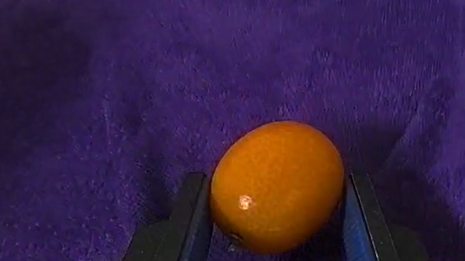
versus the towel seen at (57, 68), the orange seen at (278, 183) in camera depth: closer
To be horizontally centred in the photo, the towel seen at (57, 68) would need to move right.
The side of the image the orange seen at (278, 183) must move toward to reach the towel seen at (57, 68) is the left.
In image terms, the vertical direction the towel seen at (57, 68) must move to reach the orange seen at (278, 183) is down.
